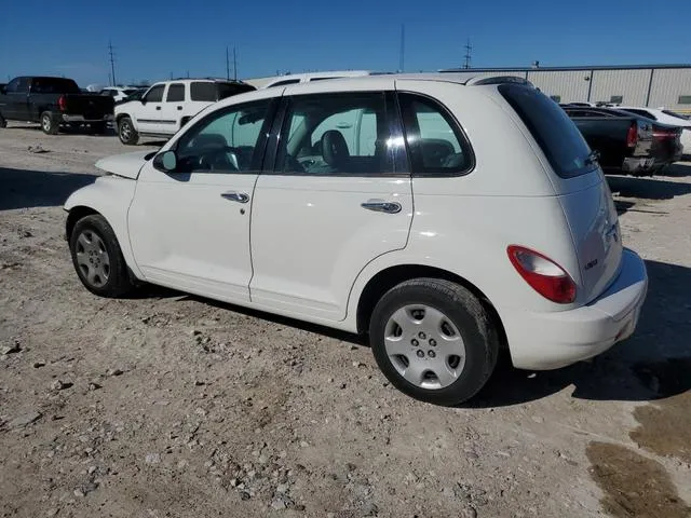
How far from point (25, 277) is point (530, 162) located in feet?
15.4

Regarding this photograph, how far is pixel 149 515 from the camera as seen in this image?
2.44 meters

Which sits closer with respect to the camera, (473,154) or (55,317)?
(473,154)

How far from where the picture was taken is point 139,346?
3986 millimetres

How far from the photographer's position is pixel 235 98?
3.96 meters

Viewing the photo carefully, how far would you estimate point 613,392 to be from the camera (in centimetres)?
352

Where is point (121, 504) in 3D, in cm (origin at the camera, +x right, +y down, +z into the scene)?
(-97, 107, 249)

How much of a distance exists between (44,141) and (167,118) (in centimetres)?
459

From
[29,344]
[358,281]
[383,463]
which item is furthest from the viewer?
[29,344]

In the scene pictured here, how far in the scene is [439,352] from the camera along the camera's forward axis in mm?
3158

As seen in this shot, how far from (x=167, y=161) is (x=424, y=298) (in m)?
2.09

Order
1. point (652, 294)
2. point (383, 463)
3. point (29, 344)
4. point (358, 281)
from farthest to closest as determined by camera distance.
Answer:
point (652, 294), point (29, 344), point (358, 281), point (383, 463)

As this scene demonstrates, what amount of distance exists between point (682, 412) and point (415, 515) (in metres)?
1.86

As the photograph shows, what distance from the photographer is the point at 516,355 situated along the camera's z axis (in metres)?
2.98

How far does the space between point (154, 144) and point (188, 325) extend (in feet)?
50.7

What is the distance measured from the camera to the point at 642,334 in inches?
170

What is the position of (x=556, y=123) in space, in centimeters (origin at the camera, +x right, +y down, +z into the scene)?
(125, -80, 340)

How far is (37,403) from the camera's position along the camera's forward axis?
10.7ft

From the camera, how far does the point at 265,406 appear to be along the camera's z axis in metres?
3.28

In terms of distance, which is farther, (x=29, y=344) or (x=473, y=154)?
(x=29, y=344)

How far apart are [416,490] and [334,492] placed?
37 cm

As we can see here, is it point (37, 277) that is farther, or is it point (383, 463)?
point (37, 277)

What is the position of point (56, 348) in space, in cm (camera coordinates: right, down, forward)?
(-200, 62, 396)
